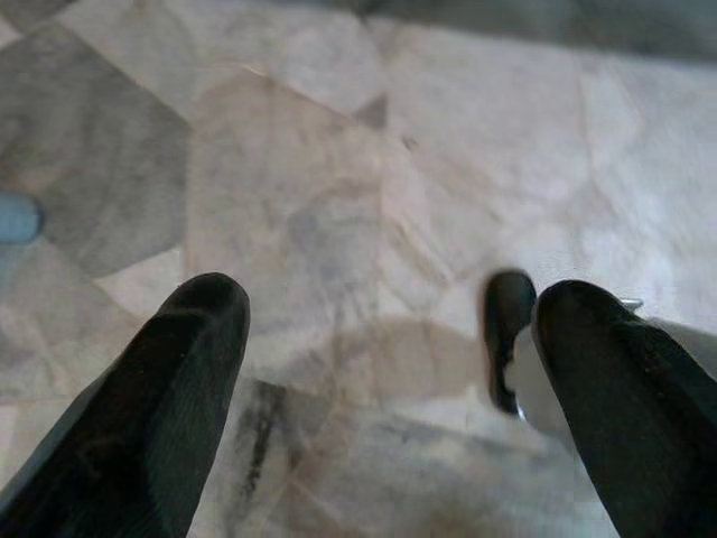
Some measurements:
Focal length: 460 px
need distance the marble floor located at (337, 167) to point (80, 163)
49.6 cm.
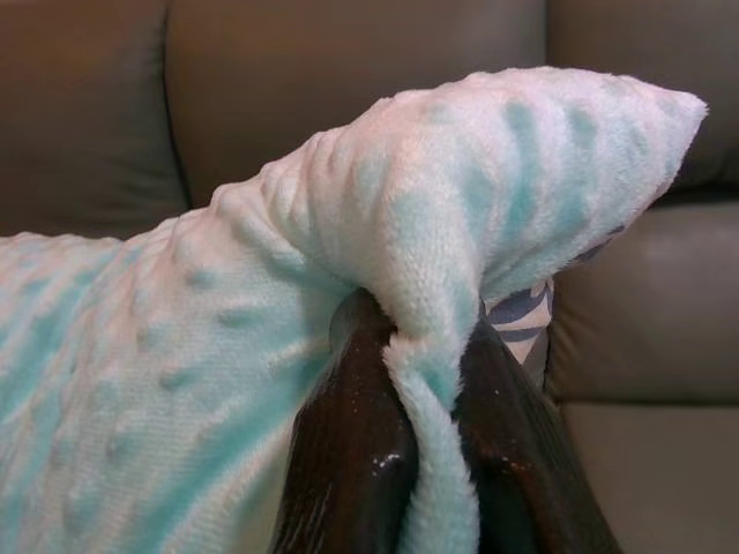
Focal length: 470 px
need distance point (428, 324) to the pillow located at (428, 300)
0.4 cm.
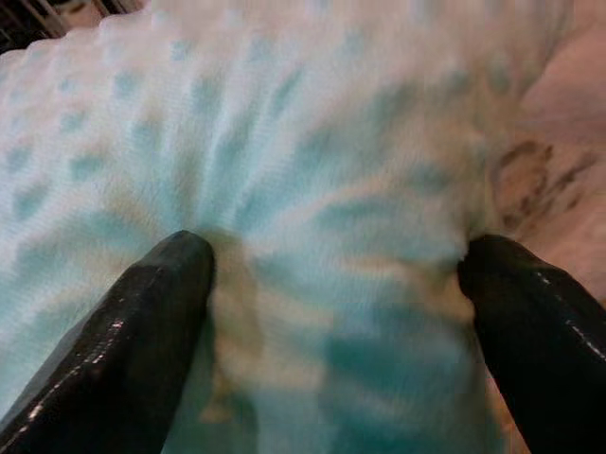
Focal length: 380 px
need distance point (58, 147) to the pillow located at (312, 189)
7.5 cm.
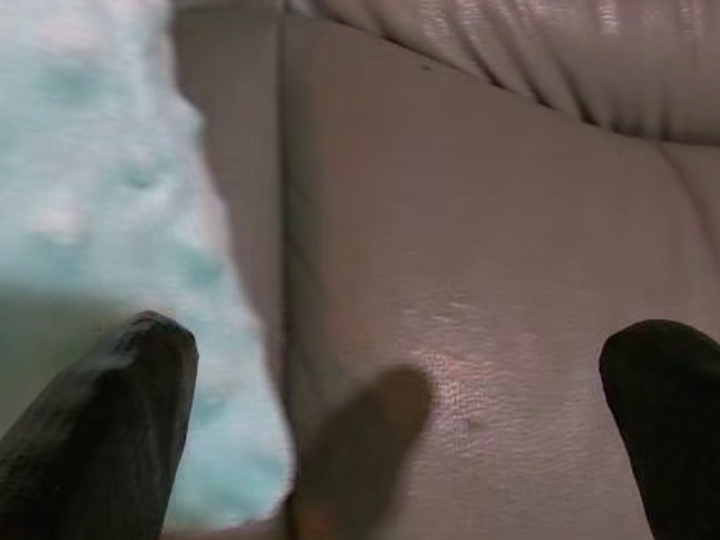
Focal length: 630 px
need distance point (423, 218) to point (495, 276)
3.0 cm.
